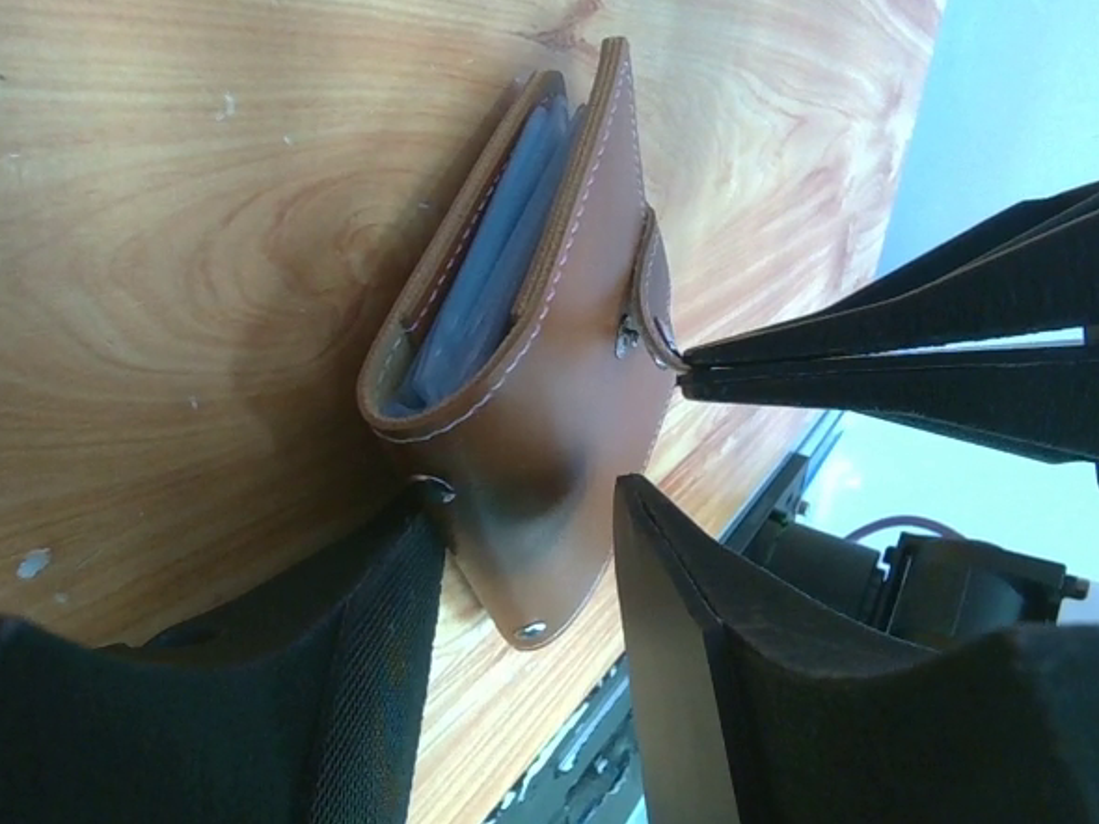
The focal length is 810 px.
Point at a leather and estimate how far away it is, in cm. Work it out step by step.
Location: (541, 431)
Opposite edges: (451, 551), (634, 84)
Span in the image = sqrt((634 - 451)^2 + (551 - 84)^2) = 502 px
True span: about 8.5 cm
Distance = focal length * true span / span in the image = 810 * 8.5 / 502 = 13.7 cm
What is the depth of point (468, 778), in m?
0.205
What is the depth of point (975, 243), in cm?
15.0
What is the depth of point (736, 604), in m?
0.087
